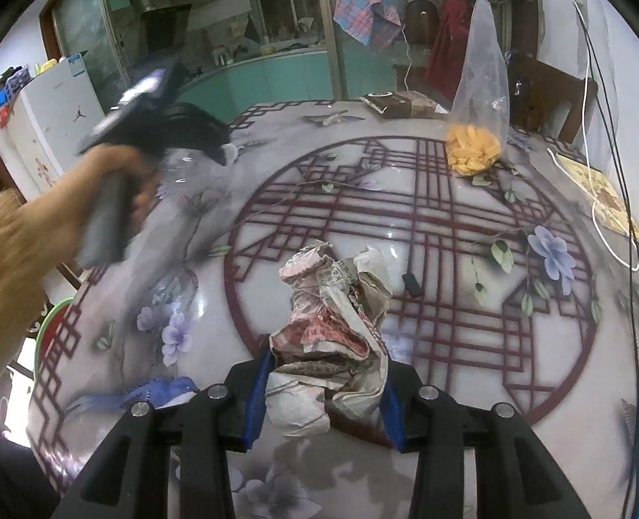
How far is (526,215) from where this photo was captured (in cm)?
25.6

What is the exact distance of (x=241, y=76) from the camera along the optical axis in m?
2.18

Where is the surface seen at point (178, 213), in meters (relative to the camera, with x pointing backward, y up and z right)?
(-0.343, 0.070, -0.204)

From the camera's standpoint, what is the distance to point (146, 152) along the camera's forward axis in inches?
7.09

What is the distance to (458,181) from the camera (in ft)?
1.00

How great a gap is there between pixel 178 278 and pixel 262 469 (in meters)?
0.21

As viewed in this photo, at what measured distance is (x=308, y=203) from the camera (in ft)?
1.00

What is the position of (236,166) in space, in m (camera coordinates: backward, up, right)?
(-0.401, 0.154, -0.135)

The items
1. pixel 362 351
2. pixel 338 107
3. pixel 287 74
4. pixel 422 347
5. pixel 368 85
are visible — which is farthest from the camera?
pixel 287 74

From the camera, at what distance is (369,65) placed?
875mm

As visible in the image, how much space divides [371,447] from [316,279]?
123mm

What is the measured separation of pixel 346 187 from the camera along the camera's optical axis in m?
0.32

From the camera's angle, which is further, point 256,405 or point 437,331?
point 437,331

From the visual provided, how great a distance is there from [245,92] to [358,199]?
278.5cm

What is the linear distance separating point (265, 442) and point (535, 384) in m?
0.21

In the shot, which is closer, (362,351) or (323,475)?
(362,351)

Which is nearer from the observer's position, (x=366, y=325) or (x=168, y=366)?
(x=366, y=325)

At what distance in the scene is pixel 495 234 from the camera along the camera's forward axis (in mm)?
242

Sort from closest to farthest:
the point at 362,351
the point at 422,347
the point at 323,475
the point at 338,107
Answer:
the point at 362,351 < the point at 323,475 < the point at 422,347 < the point at 338,107

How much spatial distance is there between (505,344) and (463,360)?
4.3cm

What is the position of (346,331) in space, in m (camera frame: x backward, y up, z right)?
(-0.101, -0.028, 0.011)

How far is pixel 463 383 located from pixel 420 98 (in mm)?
533

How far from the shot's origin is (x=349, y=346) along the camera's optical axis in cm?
9.7
